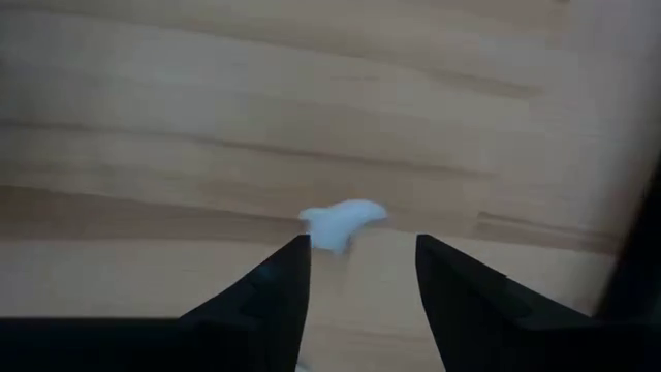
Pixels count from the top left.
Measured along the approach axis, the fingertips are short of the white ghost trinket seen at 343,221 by 3 cm.
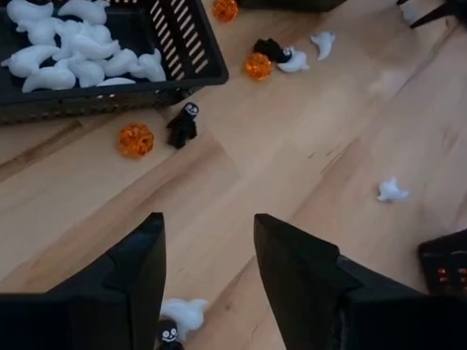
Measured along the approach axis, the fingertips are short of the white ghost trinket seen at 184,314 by 5 cm.
